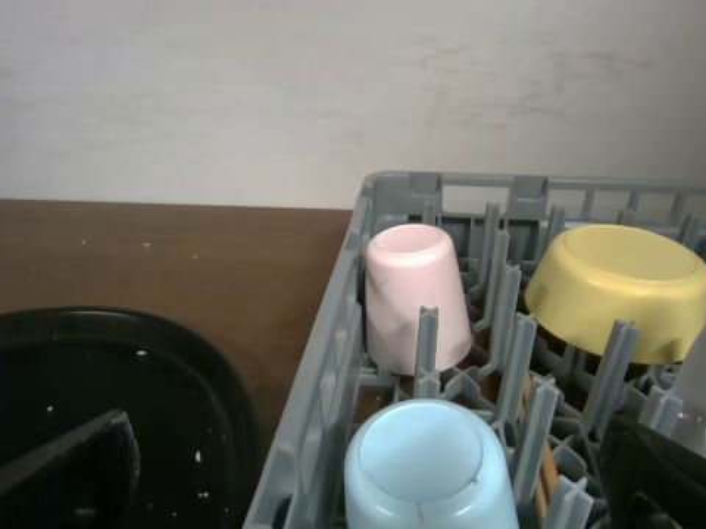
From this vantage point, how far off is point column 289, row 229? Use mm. 588 mm
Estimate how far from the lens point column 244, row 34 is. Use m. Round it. 0.55 m
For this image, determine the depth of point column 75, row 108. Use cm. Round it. 62 cm
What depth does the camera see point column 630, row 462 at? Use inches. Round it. 3 in
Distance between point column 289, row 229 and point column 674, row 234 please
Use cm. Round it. 41 cm
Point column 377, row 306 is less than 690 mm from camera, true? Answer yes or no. yes
